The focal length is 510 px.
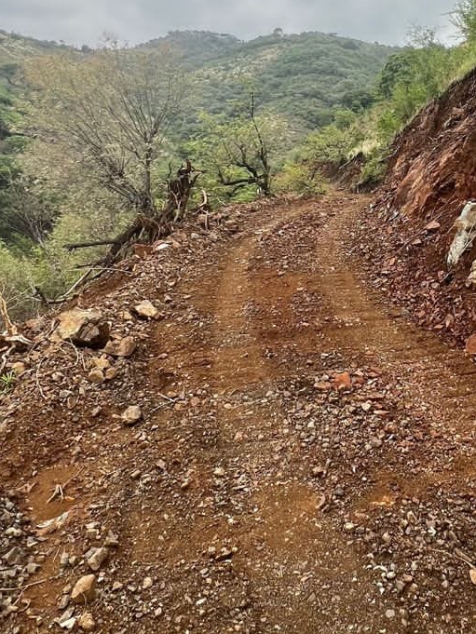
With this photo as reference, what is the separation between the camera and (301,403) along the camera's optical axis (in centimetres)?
492

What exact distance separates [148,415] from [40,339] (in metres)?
1.85

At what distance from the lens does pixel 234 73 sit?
1932 centimetres

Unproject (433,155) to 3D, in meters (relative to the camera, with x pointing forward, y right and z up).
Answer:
(9.29, 3.98, 3.28)

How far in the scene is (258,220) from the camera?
1217 cm

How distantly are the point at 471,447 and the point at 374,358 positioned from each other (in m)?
1.63

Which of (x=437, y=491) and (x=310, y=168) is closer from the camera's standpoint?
(x=437, y=491)

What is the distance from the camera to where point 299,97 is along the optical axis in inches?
1734

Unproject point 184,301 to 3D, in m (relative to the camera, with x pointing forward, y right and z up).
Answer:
(7.28, -0.61, 0.35)

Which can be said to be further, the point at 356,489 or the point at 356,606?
the point at 356,489

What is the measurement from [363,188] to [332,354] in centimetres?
996

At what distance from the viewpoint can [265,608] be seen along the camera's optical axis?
322 cm

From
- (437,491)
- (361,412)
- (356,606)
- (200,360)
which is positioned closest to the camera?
(356,606)

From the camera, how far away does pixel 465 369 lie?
16.0 feet

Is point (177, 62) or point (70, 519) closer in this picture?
point (70, 519)

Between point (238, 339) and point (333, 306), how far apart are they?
1432 millimetres

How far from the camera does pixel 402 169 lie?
36.5 feet

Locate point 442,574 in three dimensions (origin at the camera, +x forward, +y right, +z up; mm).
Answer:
(3099, 1186, -1370)

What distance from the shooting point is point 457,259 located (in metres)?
6.36

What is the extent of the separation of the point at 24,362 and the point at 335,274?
433cm

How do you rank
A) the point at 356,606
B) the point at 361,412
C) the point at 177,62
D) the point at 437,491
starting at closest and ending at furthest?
1. the point at 356,606
2. the point at 437,491
3. the point at 361,412
4. the point at 177,62

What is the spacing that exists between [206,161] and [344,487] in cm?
1730

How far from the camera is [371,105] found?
2386 centimetres
